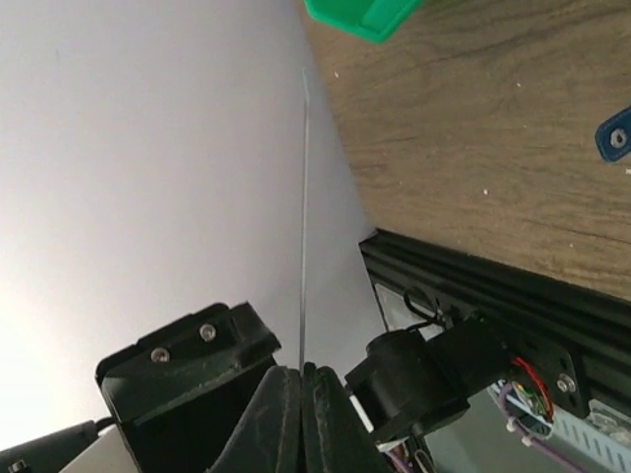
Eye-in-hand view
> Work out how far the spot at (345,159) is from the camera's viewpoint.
74.7 centimeters
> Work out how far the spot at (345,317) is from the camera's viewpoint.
79.5 centimeters
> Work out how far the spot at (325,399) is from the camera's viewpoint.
7.9 centimeters
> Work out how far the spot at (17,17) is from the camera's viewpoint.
58.0 centimeters
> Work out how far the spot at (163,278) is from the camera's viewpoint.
68.7 centimeters
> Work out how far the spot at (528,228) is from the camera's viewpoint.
40.1 centimeters
